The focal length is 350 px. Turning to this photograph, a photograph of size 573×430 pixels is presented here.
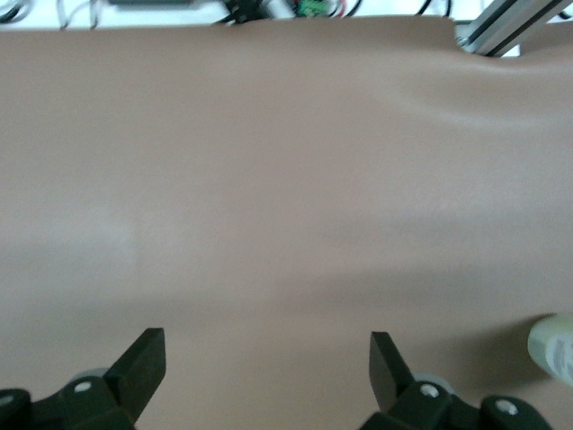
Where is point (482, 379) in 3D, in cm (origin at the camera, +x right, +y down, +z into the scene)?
(22.7, 19.0, 39.6)

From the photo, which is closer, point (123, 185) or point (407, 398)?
point (407, 398)

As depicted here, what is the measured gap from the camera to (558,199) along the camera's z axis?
409 millimetres

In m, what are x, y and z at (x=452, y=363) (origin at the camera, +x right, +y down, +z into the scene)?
(0.191, 0.172, 0.396)

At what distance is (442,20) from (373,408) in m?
0.460

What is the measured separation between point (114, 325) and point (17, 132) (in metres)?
0.242

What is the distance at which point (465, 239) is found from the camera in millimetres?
403

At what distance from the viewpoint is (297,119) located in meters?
0.402

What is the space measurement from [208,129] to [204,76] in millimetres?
63

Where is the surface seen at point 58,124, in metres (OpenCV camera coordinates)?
(-0.258, -0.102, 0.393)

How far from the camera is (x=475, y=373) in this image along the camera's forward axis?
1.300 ft

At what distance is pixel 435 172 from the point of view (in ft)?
1.328

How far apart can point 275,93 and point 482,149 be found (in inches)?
9.92

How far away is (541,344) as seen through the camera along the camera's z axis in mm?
376

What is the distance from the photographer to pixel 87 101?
1.298 ft

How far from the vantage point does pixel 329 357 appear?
15.44 inches

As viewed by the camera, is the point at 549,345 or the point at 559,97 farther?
the point at 559,97

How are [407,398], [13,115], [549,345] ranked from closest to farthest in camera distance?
1. [407,398]
2. [549,345]
3. [13,115]

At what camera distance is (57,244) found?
38.8 centimetres

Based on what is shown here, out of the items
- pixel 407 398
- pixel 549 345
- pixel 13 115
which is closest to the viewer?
pixel 407 398

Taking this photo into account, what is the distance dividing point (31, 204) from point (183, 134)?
186 mm

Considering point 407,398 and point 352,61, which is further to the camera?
point 352,61

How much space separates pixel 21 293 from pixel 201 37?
0.352 m
